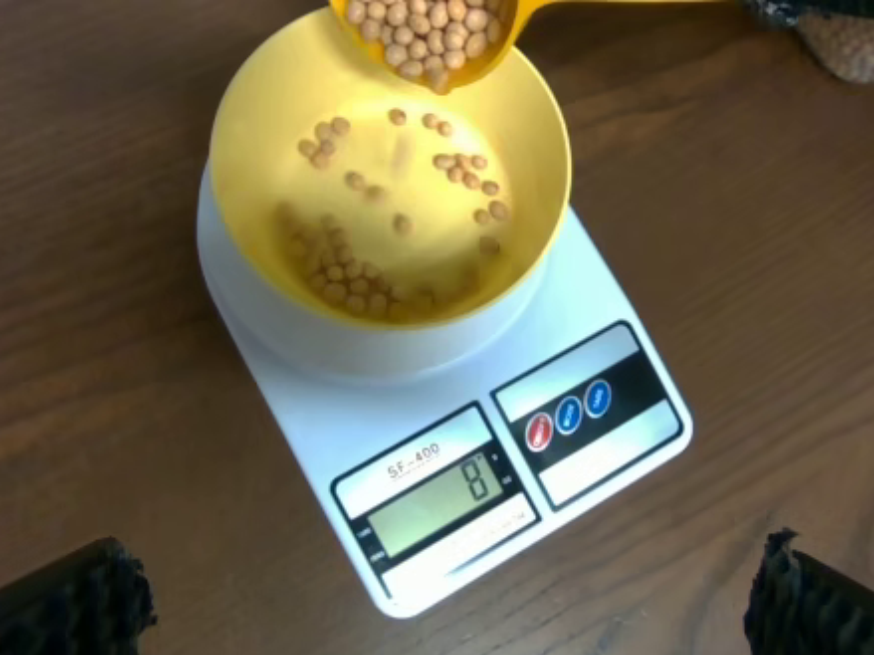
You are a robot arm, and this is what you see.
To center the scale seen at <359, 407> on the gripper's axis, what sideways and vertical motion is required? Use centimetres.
left: 3.6, then down: 5.7
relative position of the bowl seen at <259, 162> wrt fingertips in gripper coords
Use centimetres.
left: 6.9, then up: 3.4, then forward: 16.8
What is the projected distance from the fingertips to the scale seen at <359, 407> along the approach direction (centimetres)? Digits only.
14.9
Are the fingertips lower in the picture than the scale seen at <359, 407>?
yes
